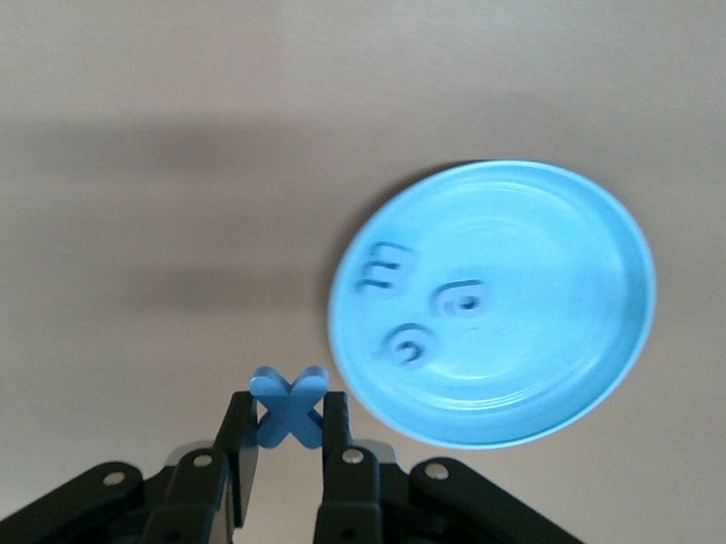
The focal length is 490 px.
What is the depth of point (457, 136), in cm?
29.4
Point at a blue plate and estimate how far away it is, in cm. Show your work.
Location: (492, 301)
Edges: (330, 304), (654, 304)
Apparent span = 654 - 330 = 324 px
Physical span: about 19.7 cm
Distance = focal length * physical span / apparent span = 490 * 19.7 / 324 = 29.8 cm
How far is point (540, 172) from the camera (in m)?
0.281
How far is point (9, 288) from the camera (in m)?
0.329
